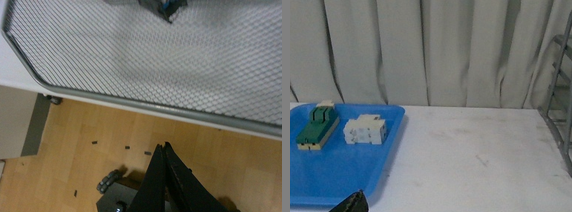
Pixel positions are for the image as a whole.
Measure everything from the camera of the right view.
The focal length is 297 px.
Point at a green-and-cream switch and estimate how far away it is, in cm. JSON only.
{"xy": [315, 129], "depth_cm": 60.1}
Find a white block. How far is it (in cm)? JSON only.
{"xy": [365, 130], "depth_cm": 59.4}
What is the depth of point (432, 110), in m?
0.746
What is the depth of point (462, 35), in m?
0.663
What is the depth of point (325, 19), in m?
0.649
